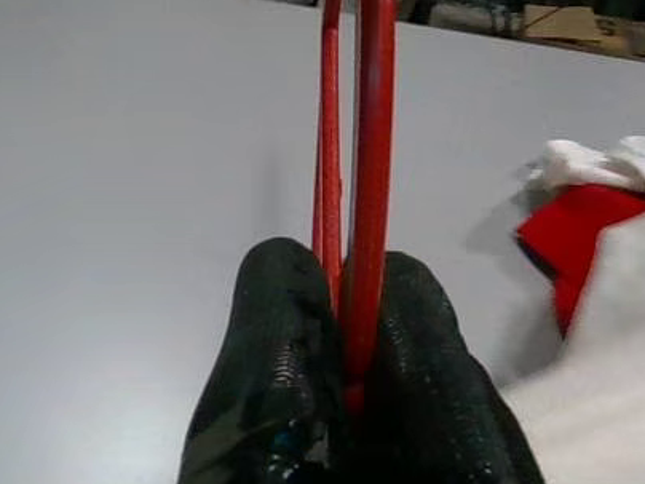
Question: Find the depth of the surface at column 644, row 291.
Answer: 0.21 m

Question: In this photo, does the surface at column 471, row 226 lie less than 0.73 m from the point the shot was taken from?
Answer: yes

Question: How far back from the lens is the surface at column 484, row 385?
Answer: 0.07 m

